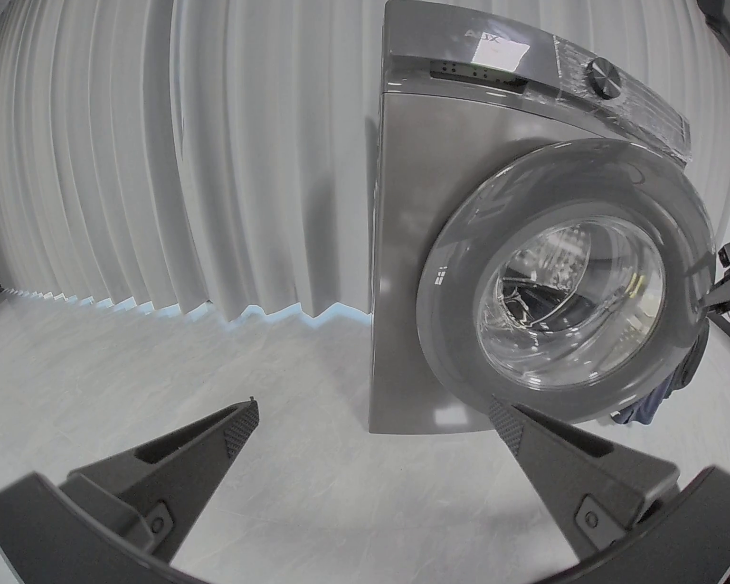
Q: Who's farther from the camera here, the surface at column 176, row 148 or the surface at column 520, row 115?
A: The surface at column 176, row 148 sits farther back.
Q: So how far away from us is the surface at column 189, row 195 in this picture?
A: That's 0.752 m.
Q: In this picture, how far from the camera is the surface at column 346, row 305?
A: I'd estimate 1.087 m.
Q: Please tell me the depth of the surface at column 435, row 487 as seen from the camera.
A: It's roughly 0.487 m from the lens.
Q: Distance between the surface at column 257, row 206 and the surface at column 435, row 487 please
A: About 1.001 m, straight-line.
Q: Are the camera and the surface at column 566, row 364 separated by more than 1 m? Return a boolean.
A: False
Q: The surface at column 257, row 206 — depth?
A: The depth is 0.811 m.
